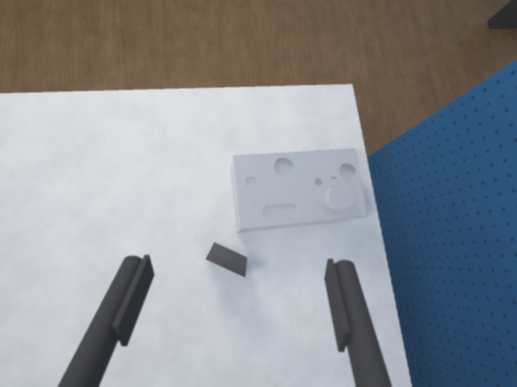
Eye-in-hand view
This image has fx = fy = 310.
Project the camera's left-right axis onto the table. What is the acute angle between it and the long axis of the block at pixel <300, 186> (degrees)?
7
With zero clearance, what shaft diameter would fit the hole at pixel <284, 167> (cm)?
3
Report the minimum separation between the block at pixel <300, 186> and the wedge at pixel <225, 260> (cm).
3
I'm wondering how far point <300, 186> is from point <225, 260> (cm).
17
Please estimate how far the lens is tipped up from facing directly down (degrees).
15
